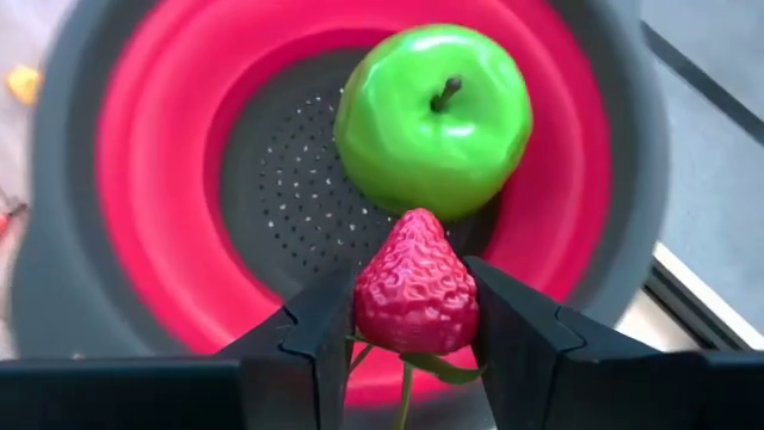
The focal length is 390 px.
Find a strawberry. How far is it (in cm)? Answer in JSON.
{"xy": [416, 299], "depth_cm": 8.5}
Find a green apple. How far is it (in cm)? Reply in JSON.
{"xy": [433, 120], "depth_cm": 13.1}
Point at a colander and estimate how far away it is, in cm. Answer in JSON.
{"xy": [155, 191], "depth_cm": 14.7}
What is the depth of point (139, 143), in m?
0.14
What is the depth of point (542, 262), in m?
0.14
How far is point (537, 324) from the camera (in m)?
0.07
